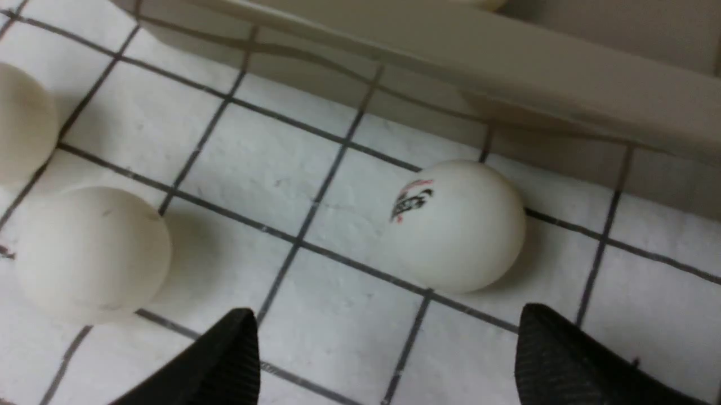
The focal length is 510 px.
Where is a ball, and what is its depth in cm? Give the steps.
Location: (93, 245)
Edges: (93, 187), (93, 323)
Apparent size = 323 - 187 = 136 px
Actual size ≈ 3.8 cm
Depth = focal length × actual size / apparent size = 510 × 3.8 / 136 = 14.2 cm
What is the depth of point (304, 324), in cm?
16.3
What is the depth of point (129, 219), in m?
0.143
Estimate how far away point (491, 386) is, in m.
0.157
